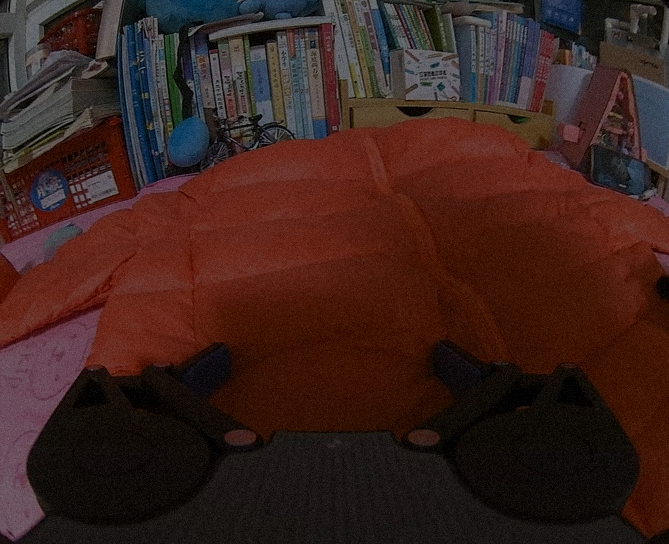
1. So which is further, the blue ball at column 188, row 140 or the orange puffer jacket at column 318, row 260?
the blue ball
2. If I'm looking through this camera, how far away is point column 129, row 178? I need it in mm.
approx. 398 mm
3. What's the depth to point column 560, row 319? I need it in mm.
approx. 135 mm
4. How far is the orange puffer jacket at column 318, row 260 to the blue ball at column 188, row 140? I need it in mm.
approx. 336 mm
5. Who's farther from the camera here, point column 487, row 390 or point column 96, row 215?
point column 96, row 215
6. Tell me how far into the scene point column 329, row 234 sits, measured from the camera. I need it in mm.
approx. 195 mm
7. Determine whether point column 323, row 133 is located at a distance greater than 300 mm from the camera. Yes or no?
yes
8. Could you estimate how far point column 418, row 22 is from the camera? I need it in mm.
approx. 429 mm
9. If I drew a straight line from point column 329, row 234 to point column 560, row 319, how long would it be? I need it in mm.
approx. 147 mm
